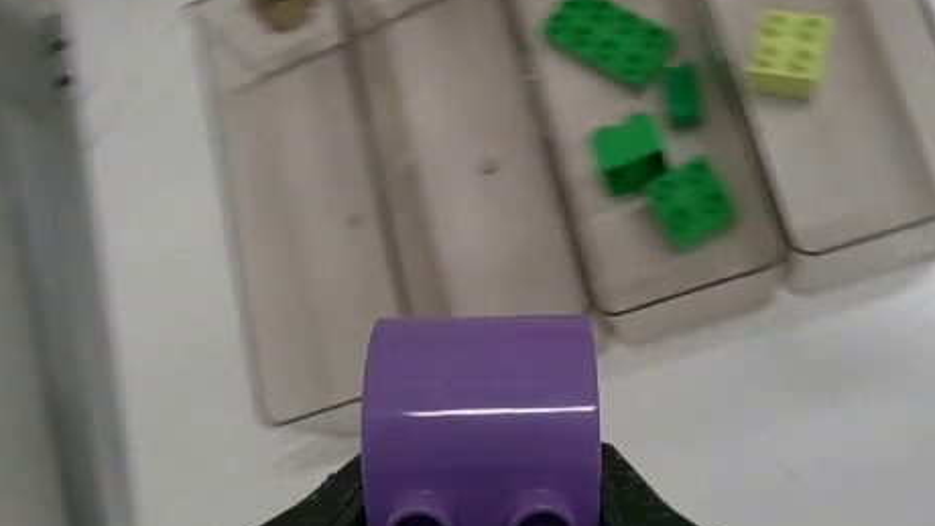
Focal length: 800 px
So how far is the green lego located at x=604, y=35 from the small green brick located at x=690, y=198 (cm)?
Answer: 10.2
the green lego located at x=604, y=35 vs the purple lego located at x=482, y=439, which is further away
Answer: green lego
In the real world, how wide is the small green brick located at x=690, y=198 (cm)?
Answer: 3.2
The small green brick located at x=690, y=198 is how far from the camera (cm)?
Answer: 35.7
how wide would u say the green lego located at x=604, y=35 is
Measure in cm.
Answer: 3.0
